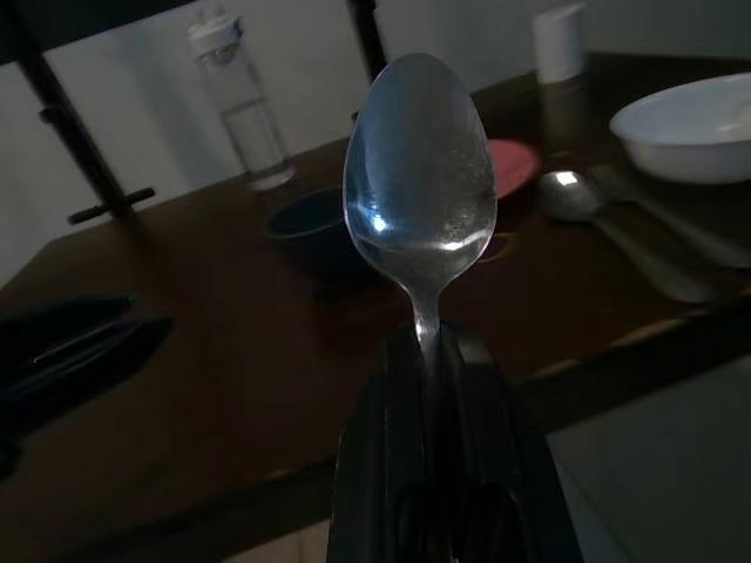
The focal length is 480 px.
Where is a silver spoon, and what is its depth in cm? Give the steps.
Pixel: (418, 169)
Endpoints: (345, 215), (495, 215)
Apparent span = 495 - 345 = 150 px
Real span: about 4.1 cm
Distance = focal length * real span / apparent span = 480 * 4.1 / 150 = 13.1 cm
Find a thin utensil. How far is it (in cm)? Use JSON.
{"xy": [721, 251], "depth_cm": 30.4}
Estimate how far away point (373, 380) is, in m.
0.084
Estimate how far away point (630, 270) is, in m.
0.315
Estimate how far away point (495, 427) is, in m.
0.071
